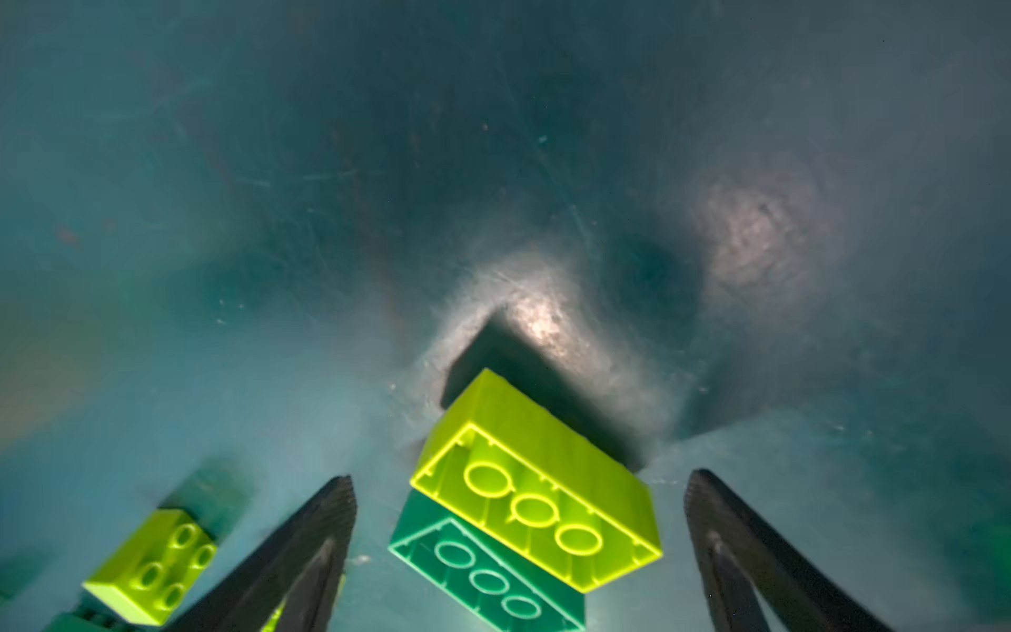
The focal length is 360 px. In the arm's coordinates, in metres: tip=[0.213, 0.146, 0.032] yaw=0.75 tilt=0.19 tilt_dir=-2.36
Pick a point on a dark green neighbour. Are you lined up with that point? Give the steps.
Dark green neighbour: pixel (485, 582)
Spot straight below the gripper: (504, 485)
Offset right in the picture ≈ -0.007 m
Offset up in the picture ≈ -0.048 m
Picture right, in the arm's axes = (cos(yaw), sin(yaw)) = (cos(0.75), sin(0.75)) = (0.732, 0.682)
Picture up, in the arm's axes = (-sin(yaw), cos(yaw)) = (-0.682, 0.732)
Move = offset right × picture right + offset up × picture up = -0.007 × (0.732, 0.682) + (-0.048) × (-0.682, 0.732) = (0.028, -0.040) m
Goal = tip + move = (0.213, 0.146) + (0.028, -0.040) = (0.241, 0.106) m
Length of the move = √(0.028² + (-0.040)²) = 0.049 m
Lined up (within 0.02 m)? 0.049 ≥ 0.02, so no
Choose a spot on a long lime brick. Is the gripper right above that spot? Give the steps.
Long lime brick: pixel (546, 432)
Spot straight below the gripper: (504, 485)
Offset right in the picture ≈ 0.011 m
Offset up in the picture ≈ 0.012 m
Picture right, in the arm's axes = (cos(yaw), sin(yaw)) = (cos(0.75), sin(0.75)) = (0.732, 0.682)
Picture up, in the arm's axes = (-sin(yaw), cos(yaw)) = (-0.682, 0.732)
Move = offset right × picture right + offset up × picture up = 0.011 × (0.732, 0.682) + 0.012 × (-0.682, 0.732) = (0.000, 0.016) m
Goal = tip + move = (0.213, 0.146) + (0.000, 0.016) = (0.213, 0.162) m
Length of the move = √(0.000² + 0.016²) = 0.016 m
Lined up (within 0.02 m)? 0.016 < 0.02, so yes
